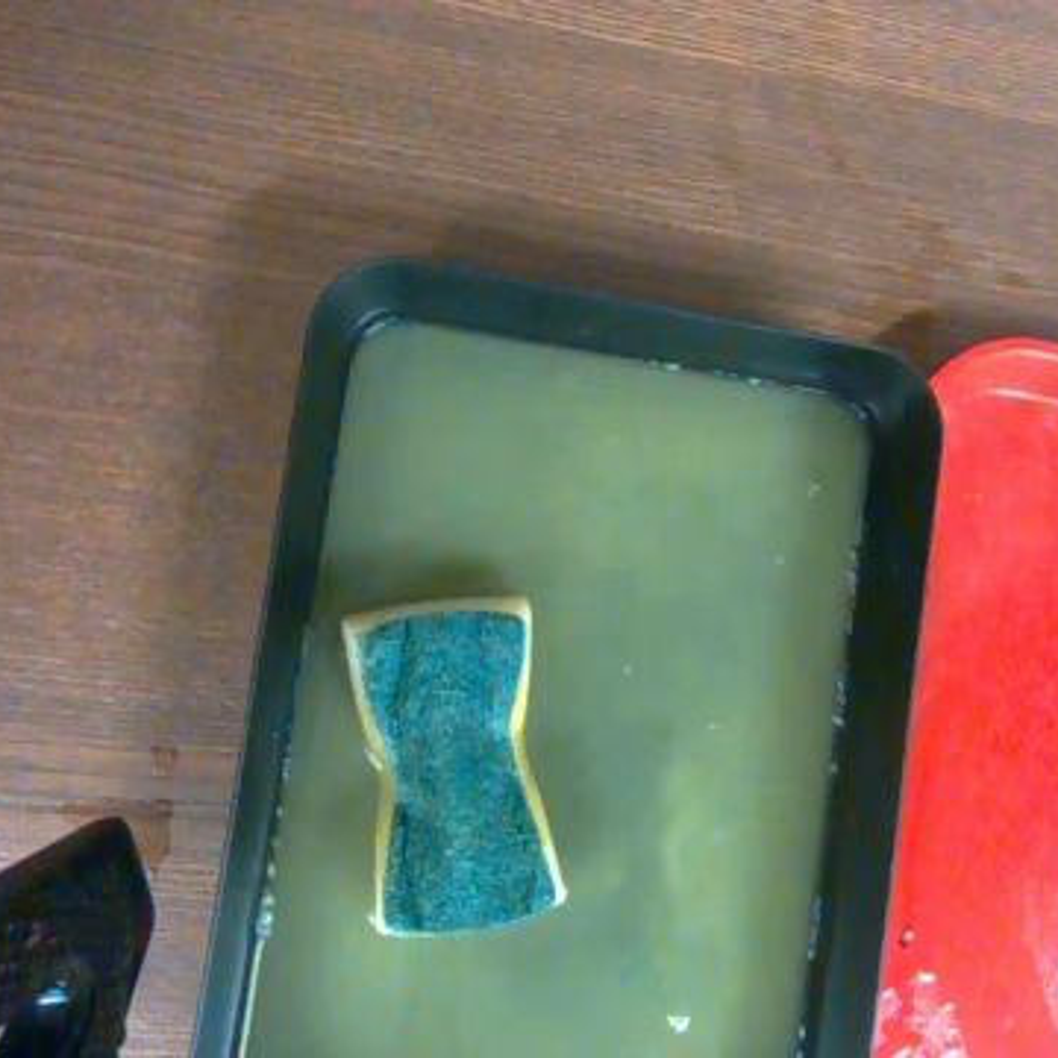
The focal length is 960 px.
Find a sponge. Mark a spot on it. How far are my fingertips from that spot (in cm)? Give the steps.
Where the fingertips would meet: pixel (613, 869), depth ≈ 9.5 cm
Sponge: pixel (465, 868), depth ≈ 26.7 cm
Forward = object depth − fingertip depth = 26.7 − 9.5 = 17.2 cm
Right of the fingertips ≈ -4.3 cm
Down from the fingertips ≈ 6.1 cm
Straight-line distance = √(forward² + right² + down²) = √(17.2² + (-4.3)² + 6.1²) = 18.7 cm
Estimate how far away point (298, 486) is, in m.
0.277
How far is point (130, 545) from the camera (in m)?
0.289
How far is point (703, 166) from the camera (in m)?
0.329
